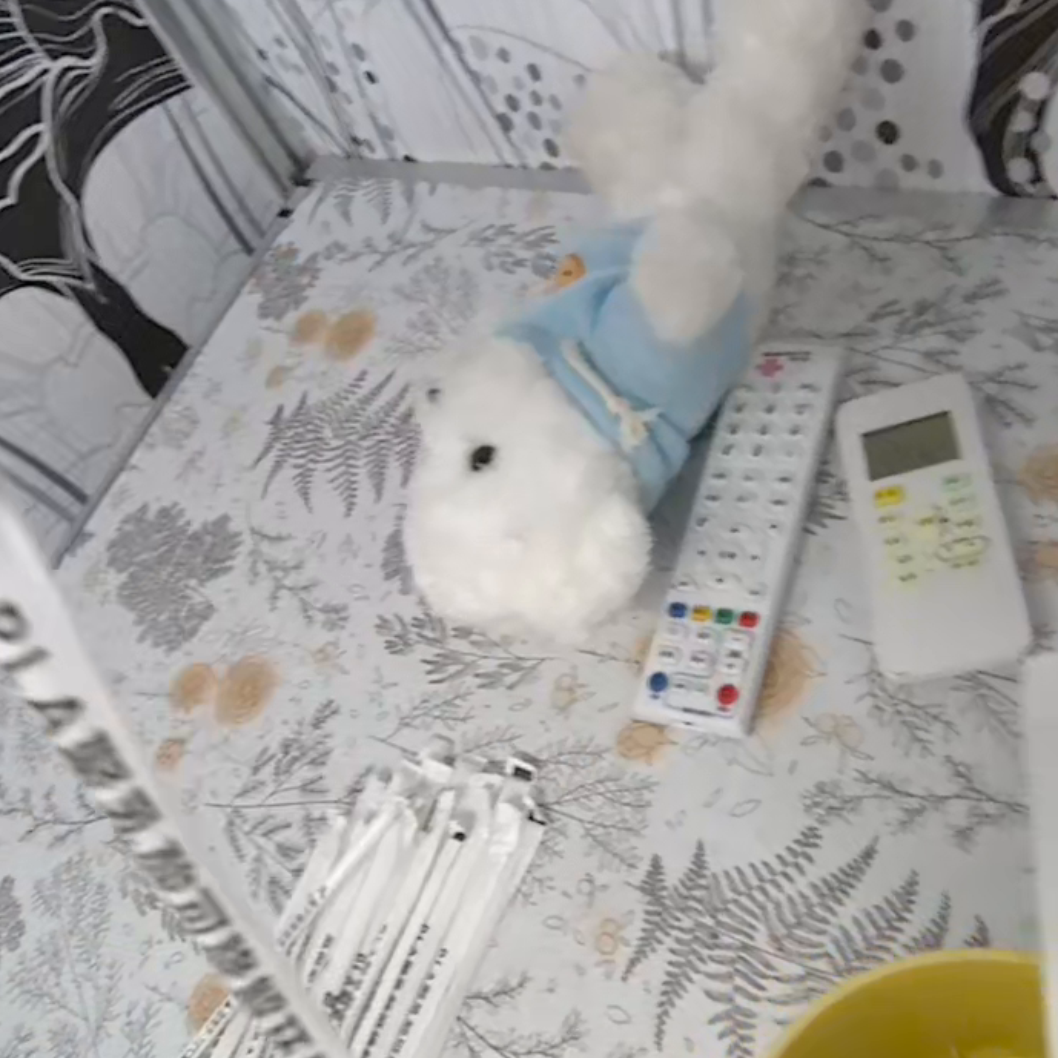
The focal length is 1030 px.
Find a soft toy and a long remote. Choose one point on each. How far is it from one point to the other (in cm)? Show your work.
Soft toy: at (562, 415), depth ≈ 42.9 cm
Long remote: at (768, 429), depth ≈ 46.3 cm
Difference in the image plane ≈ 9.6 cm
Depth difference = 46.3 - 42.9 = 3.4 cm
Total distance = sqrt(difference in the image plane^2 + depth difference^2) = sqrt(9.6^2 + 3.4^2) = 10.2 cm
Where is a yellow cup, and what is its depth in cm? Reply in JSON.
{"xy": [922, 1017], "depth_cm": 25.1}
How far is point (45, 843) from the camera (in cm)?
59.0
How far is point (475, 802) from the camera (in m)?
0.466
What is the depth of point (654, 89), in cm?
52.3
